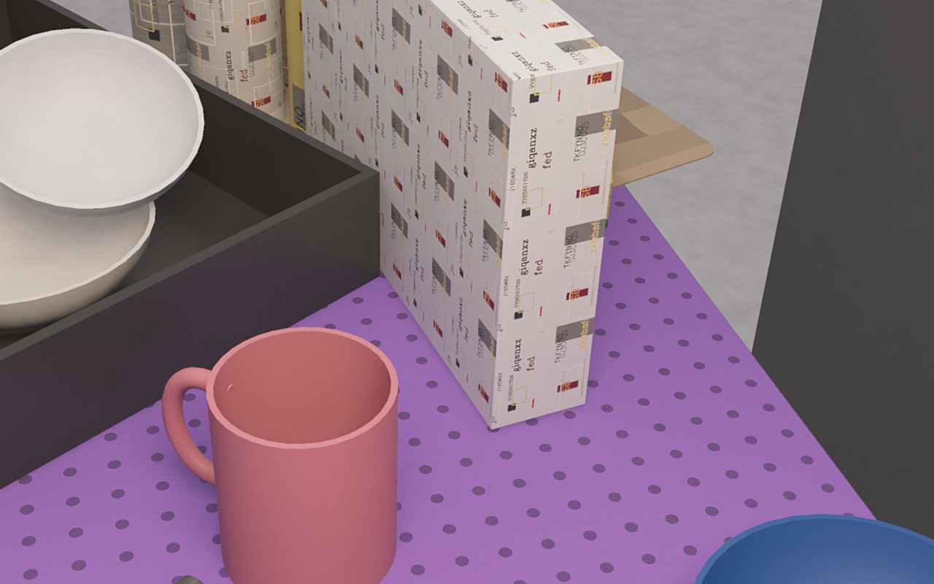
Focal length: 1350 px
### Judging by depth only, is the mug at (298,487) nearer to the viewer than the bowl at (93,123)?
yes

### Is the spot at (296,476) nearer the camera than the spot at (580,390) is?
yes

### Tell me the distance from the viewpoint to the spot at (450,342).
76.0 centimetres

### What's the depth to the box at (479,177)?
67.0 centimetres

